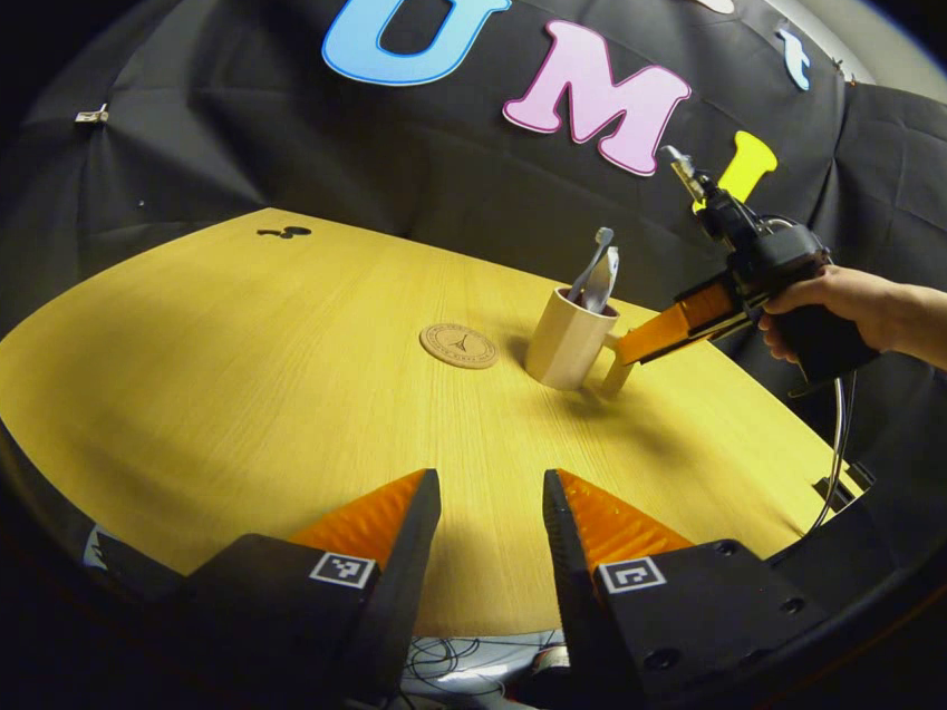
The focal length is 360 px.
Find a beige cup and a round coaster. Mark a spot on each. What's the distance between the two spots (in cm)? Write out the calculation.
Beige cup: at (572, 334), depth: about 36.2 cm
Round coaster: at (453, 343), depth: about 39.3 cm
Difference in the image plane: about 12.8 cm
Depth difference = 39.3 - 36.2 = 3.1 cm
Total distance = sqrt(difference in the image plane^2 + depth difference^2) = sqrt(12.8^2 + 3.1^2) = 13.2 cm
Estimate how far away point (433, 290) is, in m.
0.532
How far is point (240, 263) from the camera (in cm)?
38.1
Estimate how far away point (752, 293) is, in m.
0.227
